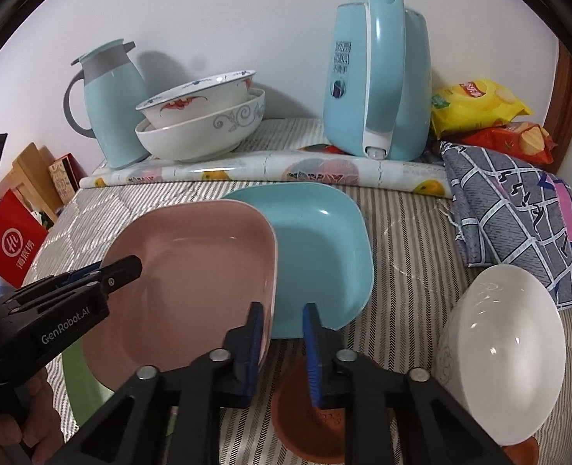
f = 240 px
**What is the distance between the camera and the blue electric kettle at <379, 77>, in centimeters?**
15.5 centimeters

**What is the distance between the camera and the pink square plate at <197, 279>, in centimeters?**
16.1 centimeters

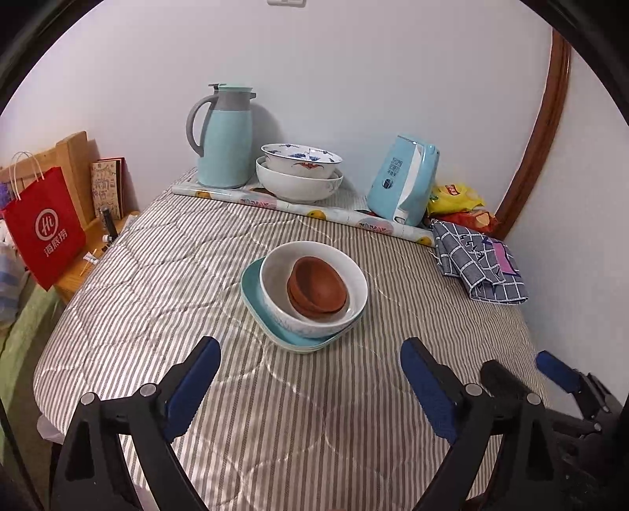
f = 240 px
**What is the distance between the camera and the white bowl at <275, 283>, in centimeters?**
27.3 centimeters

**What is the distance between the camera and the light blue thermos jug at <224, 137>, in centimeters?**
43.1 centimeters

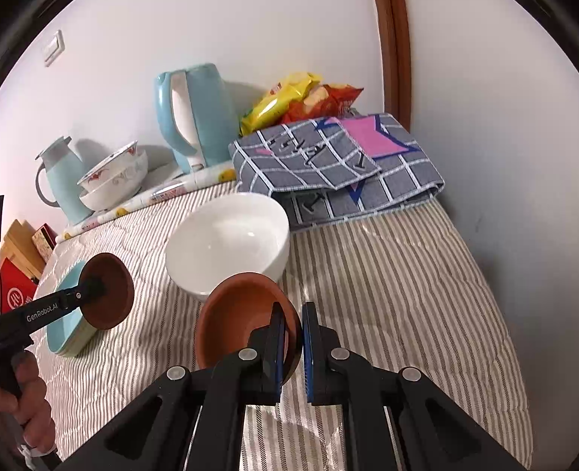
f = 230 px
**What is the distance between the camera and the spot at pixel <385, 265>, in centimeters?**
22.2 centimeters

**What is the distance between the camera and the spot at pixel <177, 247>, in centimeters?**
21.3 centimeters

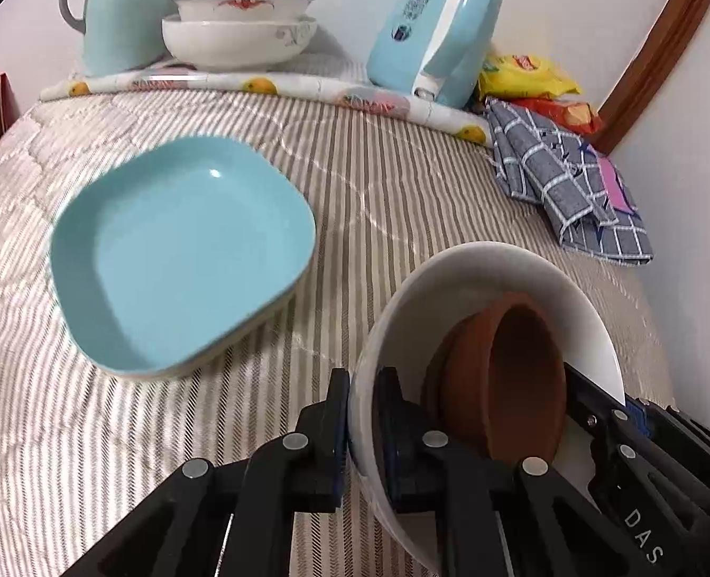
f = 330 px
**What is the distance between the camera and the blue plate at <183, 250>, in centimeters?**
17.4 centimeters

**What is the distance between the camera and the spot at pixel <304, 505>, in centimeters?**
6.6 centimeters

